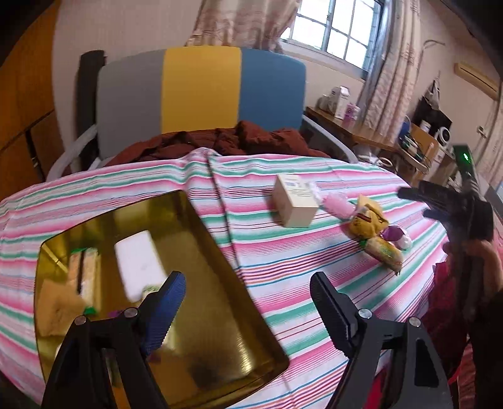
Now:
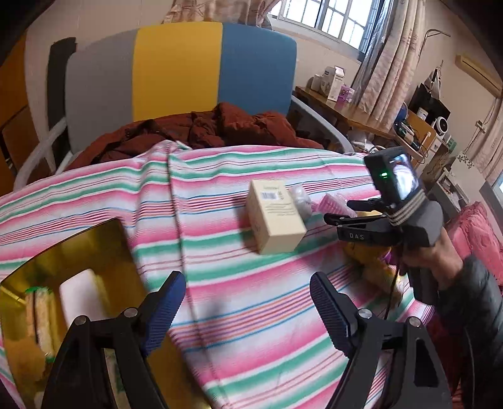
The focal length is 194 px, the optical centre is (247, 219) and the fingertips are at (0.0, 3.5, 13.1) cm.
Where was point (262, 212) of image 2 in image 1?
[286, 193]
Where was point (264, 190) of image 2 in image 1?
[287, 180]
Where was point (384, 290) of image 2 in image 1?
[384, 261]
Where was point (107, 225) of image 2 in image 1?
[165, 197]
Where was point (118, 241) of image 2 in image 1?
[172, 212]
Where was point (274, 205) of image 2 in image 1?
[295, 190]
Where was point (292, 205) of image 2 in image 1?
[308, 191]
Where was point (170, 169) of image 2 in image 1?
[211, 167]
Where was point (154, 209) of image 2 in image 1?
[201, 193]
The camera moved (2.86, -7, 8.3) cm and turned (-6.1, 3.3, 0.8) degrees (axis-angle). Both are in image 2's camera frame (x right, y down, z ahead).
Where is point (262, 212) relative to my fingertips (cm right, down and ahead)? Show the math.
In image 1: (286, 193)
Lens distortion: small
Without the rotation = (286, 193) rotated by (6.1, -3.3, -0.8) degrees = (275, 171)
Shift in y = 171 - 212 = -41 px
Pixels from centre = 171 - 219 = -48 px
Depth = (focal length × move down - pixels from centre × move ahead) / shift = (194 × (-7) - (-48) × 8.3) / (-41) = (-1358 - (-398.4)) / (-41) = -959.6 / (-41) = 23.4 cm
Right of the camera = (x - centre x) × depth / focal length = (262 - 247) × 23.4 / 194 = 1.8 cm
Down from the camera = (y - centre y) × depth / focal length = (212 - 219) × 23.4 / 194 = -0.8 cm
Offset = (right, down, depth) - fingertips = (1.8, -0.8, 23.4) - (0.0, 3.5, 13.1) = (1.8, -4.3, 10.3) cm
Between the fingers? no
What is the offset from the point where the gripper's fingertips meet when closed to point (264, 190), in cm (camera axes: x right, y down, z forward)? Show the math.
In image 1: (287, 180)
Lens distortion: small
Without the rotation = (287, 180) rotated by (6.1, -3.3, -0.8) degrees = (276, 158)
Shift in y = 158 - 190 = -32 px
Pixels from centre = 158 - 219 = -61 px
Depth = (focal length × move down - pixels from centre × move ahead) / shift = (194 × (-7) - (-61) × 8.3) / (-32) = (-1358 - (-506.3)) / (-32) = -851.7 / (-32) = 26.6 cm
Right of the camera ≈ 2.5 cm
Down from the camera ≈ -4.0 cm
Offset = (right, down, depth) - fingertips = (2.5, -4.0, 26.6) - (0.0, 3.5, 13.1) = (2.5, -7.5, 13.5) cm
Between the fingers? no
